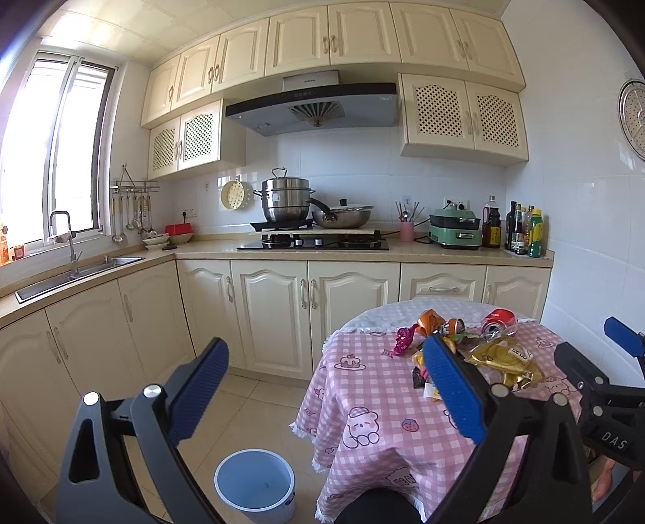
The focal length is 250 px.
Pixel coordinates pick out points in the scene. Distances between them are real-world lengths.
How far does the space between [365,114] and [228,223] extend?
1.248 metres

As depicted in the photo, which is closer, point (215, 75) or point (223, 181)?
point (215, 75)

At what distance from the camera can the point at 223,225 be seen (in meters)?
1.803

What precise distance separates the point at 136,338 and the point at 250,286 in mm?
689

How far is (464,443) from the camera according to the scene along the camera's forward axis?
21.8 centimetres

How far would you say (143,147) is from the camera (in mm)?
1392

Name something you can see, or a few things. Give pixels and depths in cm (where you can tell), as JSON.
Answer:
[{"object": "gold foil bag", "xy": [504, 360], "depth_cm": 25.8}, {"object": "hob", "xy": [314, 242], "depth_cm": 123.7}, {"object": "sink", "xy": [76, 274]}, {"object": "green appliance", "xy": [455, 231], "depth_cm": 105.1}, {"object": "pale blue bin", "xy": [254, 483]}]

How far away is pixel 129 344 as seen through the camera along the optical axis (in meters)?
0.905

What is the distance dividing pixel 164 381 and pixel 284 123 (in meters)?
1.737

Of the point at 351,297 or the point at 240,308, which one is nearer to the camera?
the point at 351,297

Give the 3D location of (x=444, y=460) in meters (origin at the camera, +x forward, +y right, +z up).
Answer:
(0.206, 0.144, -0.229)

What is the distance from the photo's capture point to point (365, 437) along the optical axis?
0.930 feet

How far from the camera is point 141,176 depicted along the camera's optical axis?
4.726 feet

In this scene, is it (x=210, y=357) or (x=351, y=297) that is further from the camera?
(x=351, y=297)

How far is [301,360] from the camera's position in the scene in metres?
1.250

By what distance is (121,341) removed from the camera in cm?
85.3

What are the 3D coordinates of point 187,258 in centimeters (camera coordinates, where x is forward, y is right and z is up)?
(125.7, -78.1, 6.3)

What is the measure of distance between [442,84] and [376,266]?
1.103m
